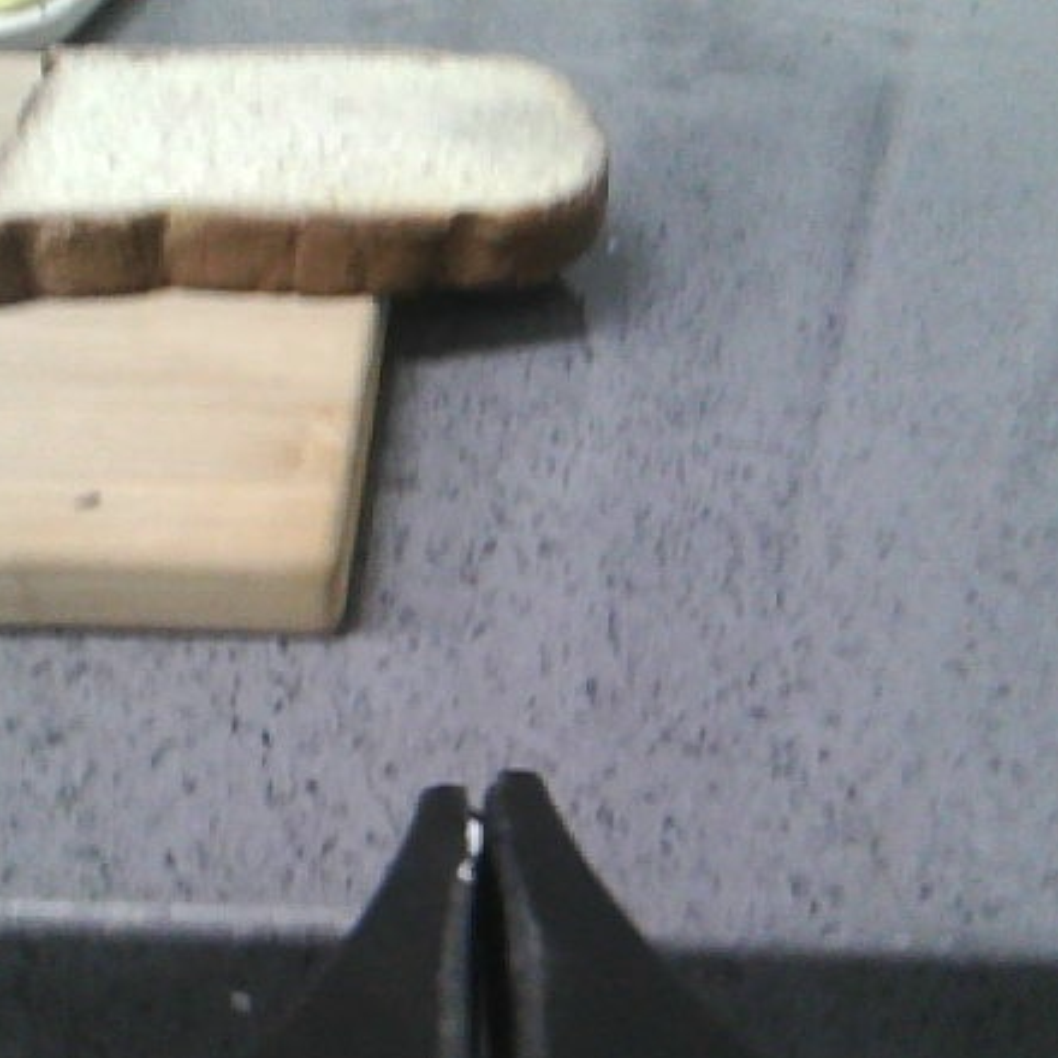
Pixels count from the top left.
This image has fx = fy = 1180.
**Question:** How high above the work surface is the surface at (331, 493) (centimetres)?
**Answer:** 1.6 centimeters

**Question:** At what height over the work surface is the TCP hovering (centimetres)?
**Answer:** 3.5 centimeters

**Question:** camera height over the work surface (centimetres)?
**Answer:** 13.2 centimeters

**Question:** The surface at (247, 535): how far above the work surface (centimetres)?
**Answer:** 1.6 centimeters

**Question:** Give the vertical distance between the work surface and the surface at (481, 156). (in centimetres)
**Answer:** 3.4 centimeters

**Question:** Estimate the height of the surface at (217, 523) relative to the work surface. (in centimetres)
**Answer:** 1.6 centimeters

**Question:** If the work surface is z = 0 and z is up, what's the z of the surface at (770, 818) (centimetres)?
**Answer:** 0.0 centimeters

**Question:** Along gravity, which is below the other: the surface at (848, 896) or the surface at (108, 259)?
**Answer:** the surface at (848, 896)

